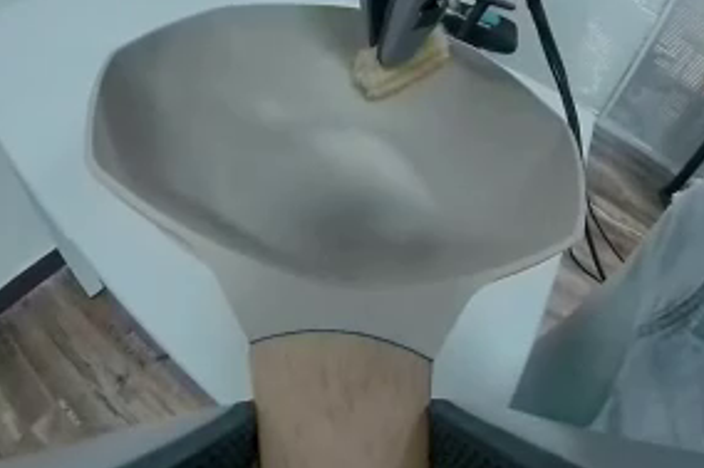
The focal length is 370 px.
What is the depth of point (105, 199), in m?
0.255
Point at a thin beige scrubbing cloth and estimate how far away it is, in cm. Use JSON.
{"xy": [370, 75], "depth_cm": 31.4}
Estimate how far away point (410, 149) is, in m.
0.315
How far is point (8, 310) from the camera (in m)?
0.854
